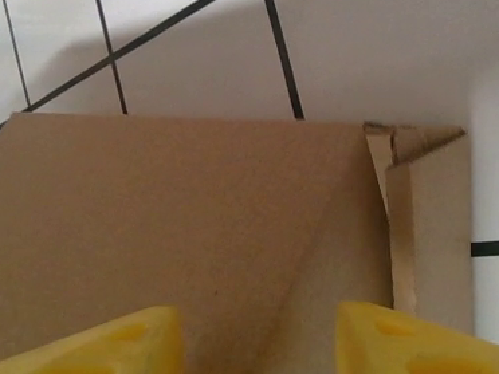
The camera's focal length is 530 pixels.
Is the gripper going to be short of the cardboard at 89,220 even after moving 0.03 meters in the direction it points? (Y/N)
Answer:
Y.
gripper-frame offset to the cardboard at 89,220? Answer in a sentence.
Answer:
The fingertips will meet the cardboard at 89,220 after a gripper-frame move of 1.9 inches to the left, 0.8 inches down and 2.4 inches forward.
